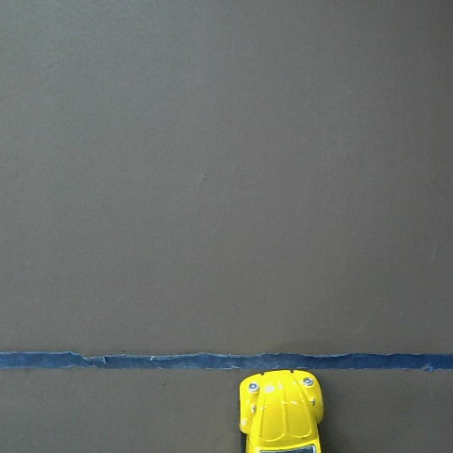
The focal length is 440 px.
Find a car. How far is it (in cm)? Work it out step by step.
Position in the image: (280, 400)
Opposite edges: (240, 411), (323, 411)
Span in pixels = 323 - 240 = 83 px
True span ≈ 4.7 cm
Depth = focal length * true span / span in pixels = 440 * 4.7 / 83 = 24.9 cm
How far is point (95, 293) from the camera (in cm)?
24.9
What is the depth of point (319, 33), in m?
0.278
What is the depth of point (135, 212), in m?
0.255
